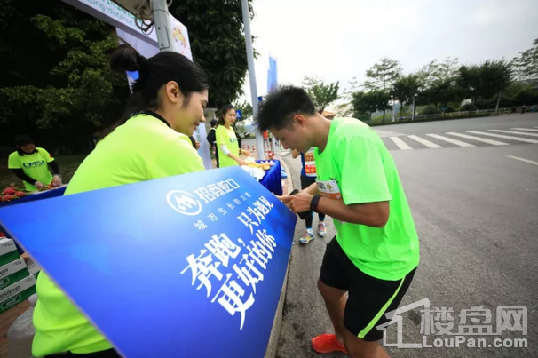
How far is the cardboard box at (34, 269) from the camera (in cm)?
255.9
